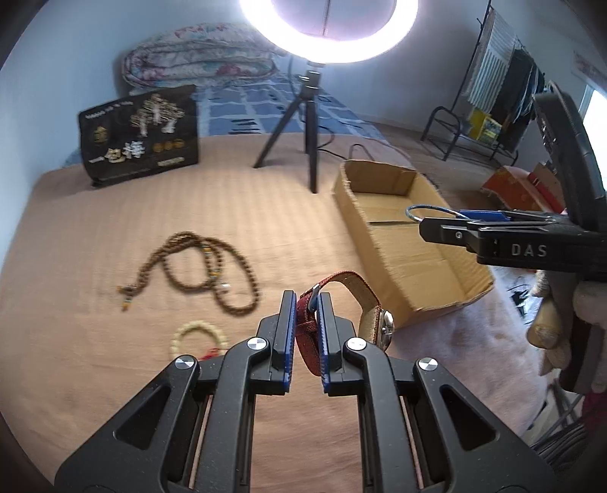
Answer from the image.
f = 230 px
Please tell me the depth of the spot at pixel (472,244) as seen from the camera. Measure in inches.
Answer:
4.4 inches
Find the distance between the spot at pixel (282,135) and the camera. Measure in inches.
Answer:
20.4 inches
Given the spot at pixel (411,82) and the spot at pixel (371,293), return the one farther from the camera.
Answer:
the spot at pixel (411,82)
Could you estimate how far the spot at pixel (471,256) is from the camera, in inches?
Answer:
11.2 inches
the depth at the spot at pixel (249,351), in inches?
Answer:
2.9 inches
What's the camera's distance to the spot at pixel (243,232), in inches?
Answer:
12.1 inches
